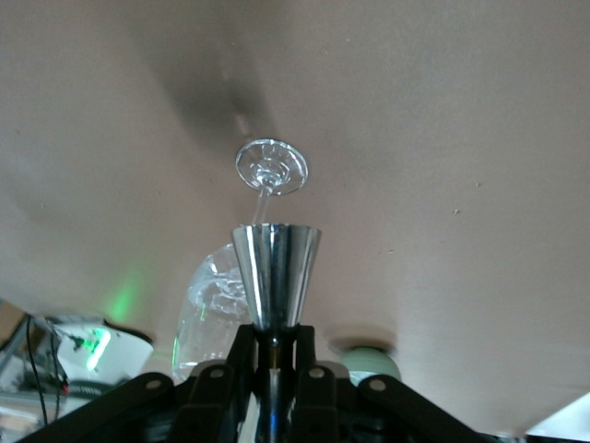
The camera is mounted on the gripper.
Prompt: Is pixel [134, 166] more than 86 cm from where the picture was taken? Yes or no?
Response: No

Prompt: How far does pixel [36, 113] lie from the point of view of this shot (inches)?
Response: 12.8

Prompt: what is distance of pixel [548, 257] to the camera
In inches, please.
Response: 15.5

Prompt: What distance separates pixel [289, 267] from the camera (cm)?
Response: 14.1

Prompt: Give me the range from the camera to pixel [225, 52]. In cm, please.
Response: 25.7

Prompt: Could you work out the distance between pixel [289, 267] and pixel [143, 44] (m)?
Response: 0.220

